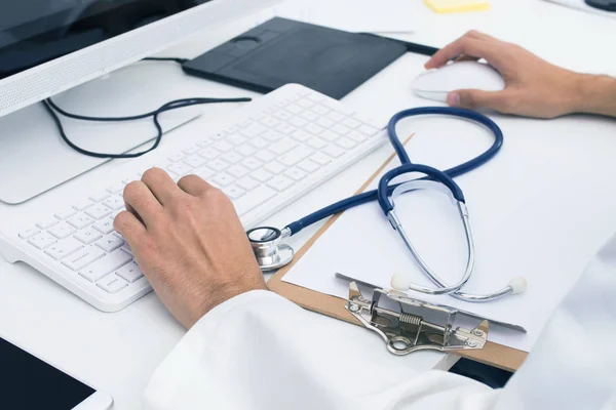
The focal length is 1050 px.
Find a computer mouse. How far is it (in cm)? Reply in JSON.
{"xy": [457, 80], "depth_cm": 120.0}
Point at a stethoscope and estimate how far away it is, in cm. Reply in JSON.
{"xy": [386, 201], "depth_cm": 97.8}
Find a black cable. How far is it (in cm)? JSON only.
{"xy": [136, 117], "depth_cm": 114.3}
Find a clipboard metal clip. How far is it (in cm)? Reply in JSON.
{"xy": [413, 323], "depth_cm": 86.8}
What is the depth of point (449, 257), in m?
0.939
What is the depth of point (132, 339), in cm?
87.7
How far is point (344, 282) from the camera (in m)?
0.913
